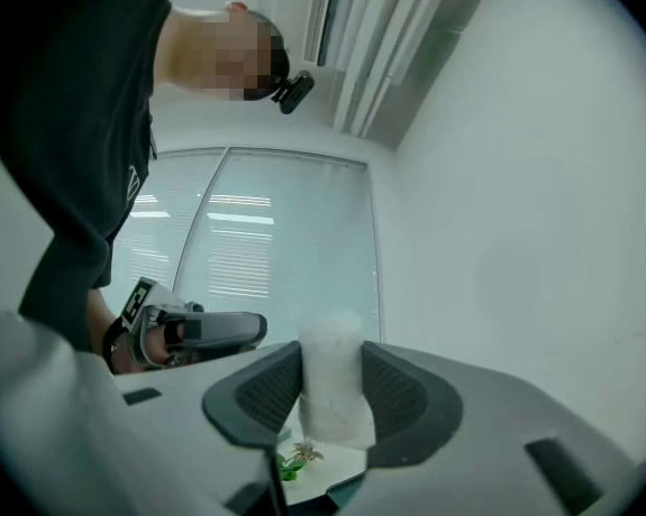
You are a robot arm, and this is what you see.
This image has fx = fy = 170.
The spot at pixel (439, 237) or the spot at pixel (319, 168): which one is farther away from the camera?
spot at pixel (319, 168)
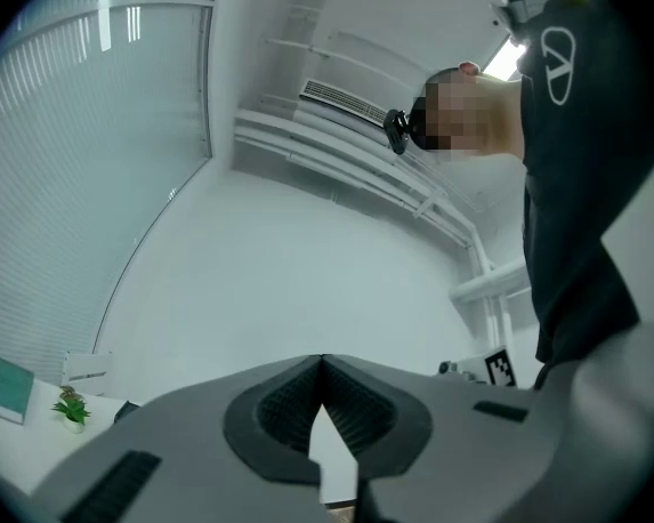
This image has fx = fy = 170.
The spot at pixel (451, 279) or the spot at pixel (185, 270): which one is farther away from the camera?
spot at pixel (451, 279)
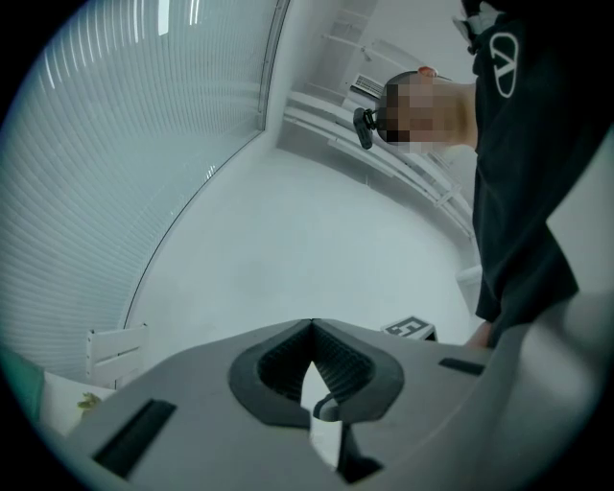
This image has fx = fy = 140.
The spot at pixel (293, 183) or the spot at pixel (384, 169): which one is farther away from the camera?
spot at pixel (384, 169)
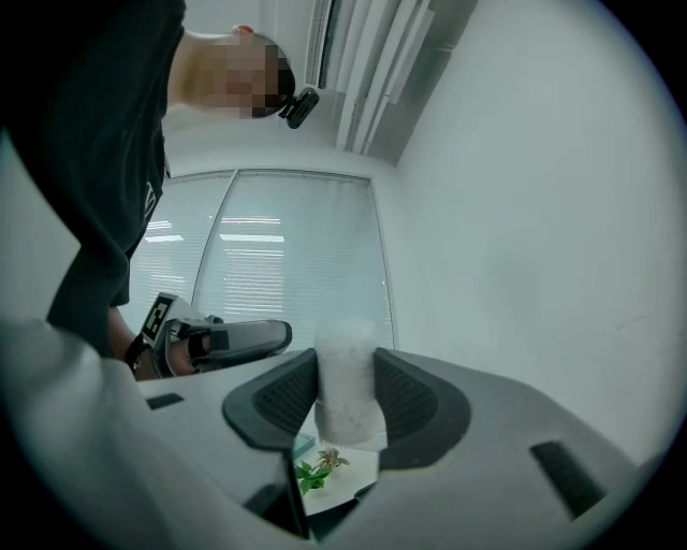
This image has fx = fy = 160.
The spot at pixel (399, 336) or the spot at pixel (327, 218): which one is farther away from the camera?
spot at pixel (327, 218)
